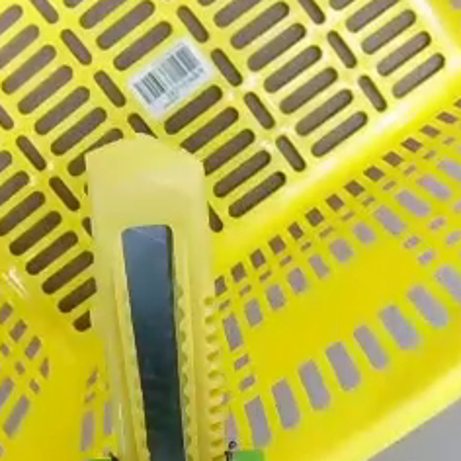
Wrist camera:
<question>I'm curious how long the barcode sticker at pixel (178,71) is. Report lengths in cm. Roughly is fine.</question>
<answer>4 centimetres</answer>
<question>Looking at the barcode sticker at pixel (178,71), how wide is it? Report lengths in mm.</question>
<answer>25 millimetres</answer>
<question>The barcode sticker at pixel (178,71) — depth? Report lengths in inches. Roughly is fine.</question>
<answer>14 inches</answer>
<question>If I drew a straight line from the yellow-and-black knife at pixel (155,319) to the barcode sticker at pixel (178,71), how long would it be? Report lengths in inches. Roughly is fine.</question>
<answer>10 inches</answer>
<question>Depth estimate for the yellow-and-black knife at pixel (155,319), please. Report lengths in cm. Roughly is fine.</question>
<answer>13 centimetres</answer>
